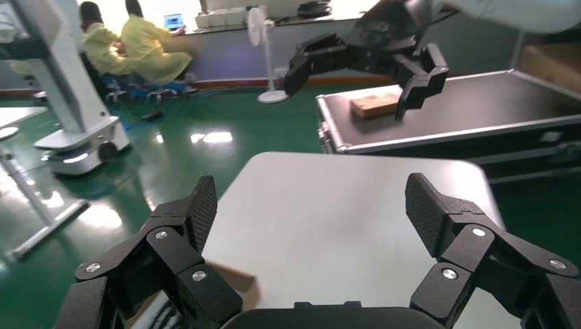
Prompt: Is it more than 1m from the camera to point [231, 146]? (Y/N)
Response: Y

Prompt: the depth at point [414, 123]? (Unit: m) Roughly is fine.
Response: 1.4m

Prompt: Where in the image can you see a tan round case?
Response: can't see any tan round case

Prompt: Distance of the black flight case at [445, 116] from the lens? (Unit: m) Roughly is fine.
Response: 1.5m

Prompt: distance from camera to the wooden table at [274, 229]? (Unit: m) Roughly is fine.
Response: not in this picture

